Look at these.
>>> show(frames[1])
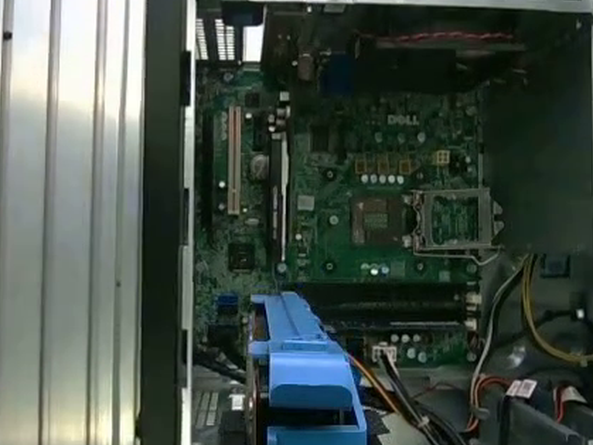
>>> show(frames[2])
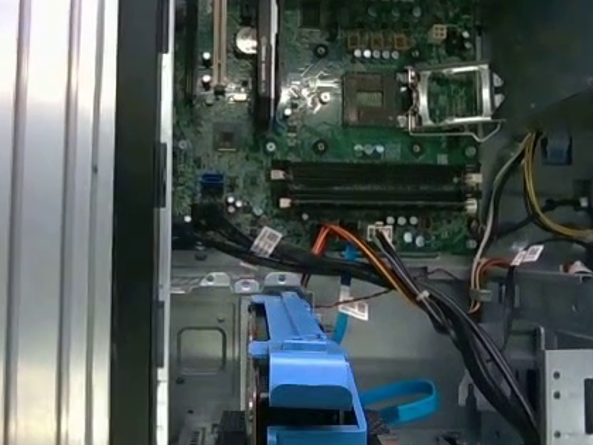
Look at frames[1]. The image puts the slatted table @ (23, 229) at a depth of 0.456 m.
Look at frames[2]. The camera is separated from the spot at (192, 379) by 0.426 m.
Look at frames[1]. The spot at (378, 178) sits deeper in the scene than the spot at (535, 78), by 0.065 m.
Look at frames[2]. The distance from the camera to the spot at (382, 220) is 0.428 m.
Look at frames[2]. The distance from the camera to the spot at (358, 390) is 0.444 m.
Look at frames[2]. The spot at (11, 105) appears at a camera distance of 0.424 m.
